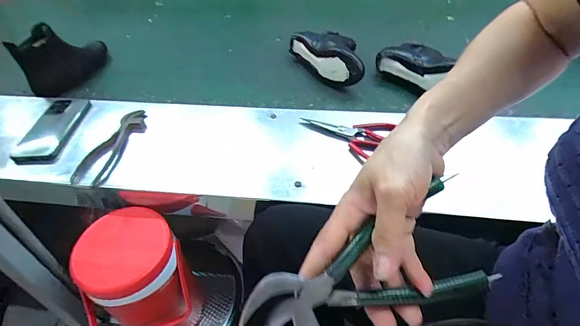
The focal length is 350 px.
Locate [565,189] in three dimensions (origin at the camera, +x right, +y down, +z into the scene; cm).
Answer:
(16.0, 1.5, 20.1)

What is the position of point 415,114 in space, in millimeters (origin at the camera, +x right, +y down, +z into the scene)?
(100, -38, 277)

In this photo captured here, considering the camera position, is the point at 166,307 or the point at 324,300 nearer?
the point at 324,300

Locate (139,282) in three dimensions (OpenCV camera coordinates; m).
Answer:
(-0.211, 0.168, 0.486)

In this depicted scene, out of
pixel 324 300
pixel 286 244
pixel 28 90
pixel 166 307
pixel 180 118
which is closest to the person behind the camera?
pixel 324 300

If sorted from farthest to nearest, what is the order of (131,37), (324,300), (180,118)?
(131,37)
(180,118)
(324,300)

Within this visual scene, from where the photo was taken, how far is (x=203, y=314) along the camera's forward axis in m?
0.692

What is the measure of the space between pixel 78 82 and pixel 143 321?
583 mm

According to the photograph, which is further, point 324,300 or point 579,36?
point 579,36

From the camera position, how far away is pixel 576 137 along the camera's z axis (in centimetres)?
20.1

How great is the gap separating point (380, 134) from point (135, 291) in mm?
464

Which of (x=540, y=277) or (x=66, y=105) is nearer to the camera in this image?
(x=540, y=277)

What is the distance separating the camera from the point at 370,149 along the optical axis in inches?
23.46

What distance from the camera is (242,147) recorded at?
26.39 inches

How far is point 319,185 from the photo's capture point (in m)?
0.644

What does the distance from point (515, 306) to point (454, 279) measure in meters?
0.138

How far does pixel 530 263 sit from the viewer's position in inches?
14.22

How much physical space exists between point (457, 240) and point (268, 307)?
0.346m

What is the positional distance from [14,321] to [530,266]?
129.3cm

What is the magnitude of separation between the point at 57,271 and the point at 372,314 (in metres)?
0.543

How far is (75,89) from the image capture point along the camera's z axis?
0.828 m

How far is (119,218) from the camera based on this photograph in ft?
1.830

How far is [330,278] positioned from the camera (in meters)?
0.245
